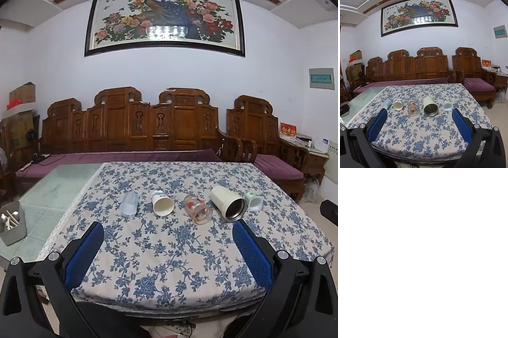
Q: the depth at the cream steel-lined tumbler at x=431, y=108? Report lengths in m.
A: Its depth is about 0.492 m.
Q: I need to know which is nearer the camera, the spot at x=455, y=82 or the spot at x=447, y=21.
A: The spot at x=455, y=82, it seems.
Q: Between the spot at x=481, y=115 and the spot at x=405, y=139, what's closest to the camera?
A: The spot at x=405, y=139 is nearer.
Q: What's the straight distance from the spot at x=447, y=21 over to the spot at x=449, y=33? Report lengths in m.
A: My estimate is 0.312 m.
